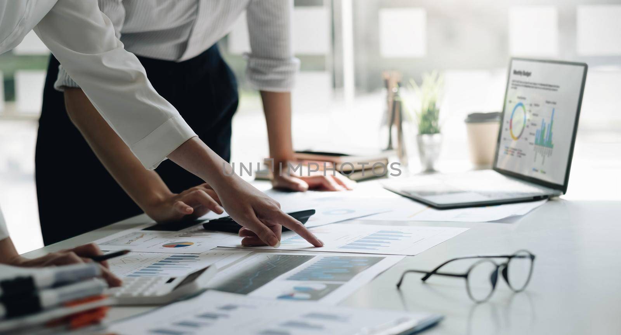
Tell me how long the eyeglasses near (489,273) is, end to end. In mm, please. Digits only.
142
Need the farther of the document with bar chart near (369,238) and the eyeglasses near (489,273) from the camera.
document with bar chart
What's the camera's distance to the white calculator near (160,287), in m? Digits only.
0.984
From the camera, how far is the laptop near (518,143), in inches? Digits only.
62.4
